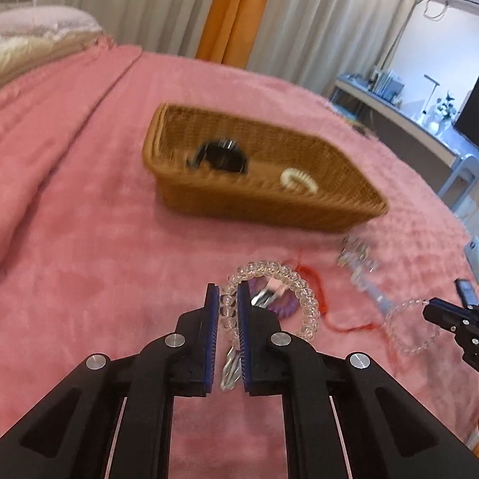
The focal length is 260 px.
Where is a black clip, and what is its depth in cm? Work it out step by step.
Position in the image: (221, 155)
Edge pixels: (196, 151), (248, 159)
Size in the image = sqrt((248 - 196)**2 + (159 - 151)**2) = 53 px
Real size ~ 5.6 cm
Depth = focal length * real size / size in the image = 260 * 5.6 / 53 = 27.5 cm
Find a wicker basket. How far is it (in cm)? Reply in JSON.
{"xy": [229, 198], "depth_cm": 22.5}
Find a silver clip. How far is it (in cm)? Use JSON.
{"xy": [232, 368], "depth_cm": 15.0}
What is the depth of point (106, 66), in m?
0.602
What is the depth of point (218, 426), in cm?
11.8
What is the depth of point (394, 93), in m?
1.738
